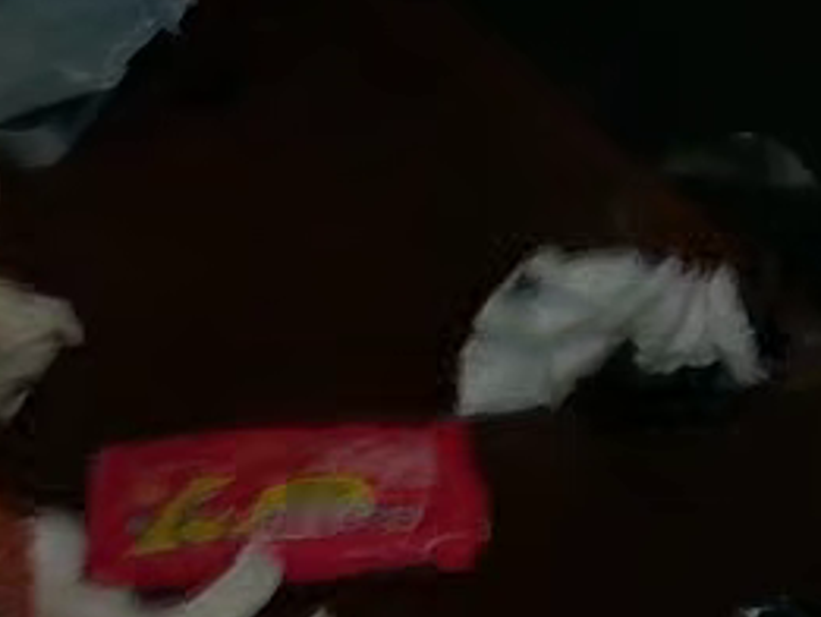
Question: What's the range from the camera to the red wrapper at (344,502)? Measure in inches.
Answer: roughly 9.9 in

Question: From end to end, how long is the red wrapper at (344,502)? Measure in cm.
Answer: roughly 7.9 cm

